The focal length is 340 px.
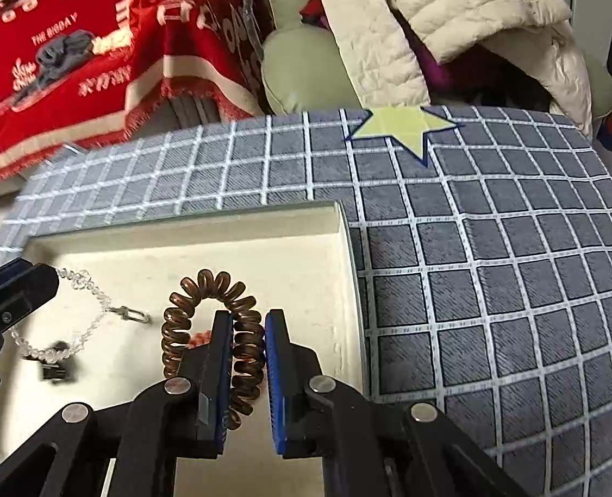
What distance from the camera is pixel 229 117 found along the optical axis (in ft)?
2.67

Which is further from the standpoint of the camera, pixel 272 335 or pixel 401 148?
pixel 401 148

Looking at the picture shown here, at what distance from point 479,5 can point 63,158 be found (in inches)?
26.02

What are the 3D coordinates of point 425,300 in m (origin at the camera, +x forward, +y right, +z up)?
(0.214, 0.081, -0.035)

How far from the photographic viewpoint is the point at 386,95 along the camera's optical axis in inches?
18.85

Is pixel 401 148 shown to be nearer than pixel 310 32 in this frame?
Yes

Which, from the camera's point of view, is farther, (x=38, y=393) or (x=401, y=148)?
(x=401, y=148)

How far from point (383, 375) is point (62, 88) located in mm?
1203

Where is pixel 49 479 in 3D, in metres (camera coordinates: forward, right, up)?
(0.035, -0.042, -0.042)

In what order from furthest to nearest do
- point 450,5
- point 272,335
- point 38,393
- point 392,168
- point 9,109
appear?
point 9,109 → point 450,5 → point 392,168 → point 38,393 → point 272,335

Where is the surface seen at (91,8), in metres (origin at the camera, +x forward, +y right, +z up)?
(0.945, -0.875, 1.060)

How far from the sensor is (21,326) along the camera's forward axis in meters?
0.22

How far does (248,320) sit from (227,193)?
190mm

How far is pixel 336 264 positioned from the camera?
0.23 m

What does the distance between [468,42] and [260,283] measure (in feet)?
1.48

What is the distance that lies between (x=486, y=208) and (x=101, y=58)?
1.26 metres

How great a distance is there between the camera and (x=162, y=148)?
34.1 centimetres

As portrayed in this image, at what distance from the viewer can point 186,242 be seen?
9.87 inches

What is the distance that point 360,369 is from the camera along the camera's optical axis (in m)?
0.17

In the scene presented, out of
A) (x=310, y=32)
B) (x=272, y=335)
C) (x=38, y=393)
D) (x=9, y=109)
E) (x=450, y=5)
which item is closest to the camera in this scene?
(x=272, y=335)

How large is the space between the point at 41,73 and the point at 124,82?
590 millimetres

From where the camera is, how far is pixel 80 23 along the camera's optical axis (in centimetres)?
97.4

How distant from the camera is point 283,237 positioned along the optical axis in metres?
0.25
